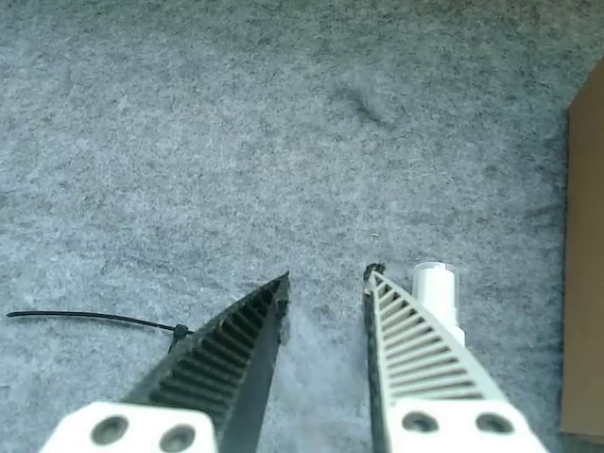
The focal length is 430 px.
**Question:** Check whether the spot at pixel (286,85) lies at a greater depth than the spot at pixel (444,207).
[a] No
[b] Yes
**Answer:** b

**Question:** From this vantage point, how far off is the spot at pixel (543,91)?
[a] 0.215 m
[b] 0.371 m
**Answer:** a

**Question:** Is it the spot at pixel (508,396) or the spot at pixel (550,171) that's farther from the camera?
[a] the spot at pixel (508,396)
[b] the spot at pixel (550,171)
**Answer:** b

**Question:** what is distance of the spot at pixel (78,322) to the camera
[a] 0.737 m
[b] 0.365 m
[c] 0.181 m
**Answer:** c

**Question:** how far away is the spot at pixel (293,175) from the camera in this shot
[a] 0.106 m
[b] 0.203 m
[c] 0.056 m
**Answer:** b

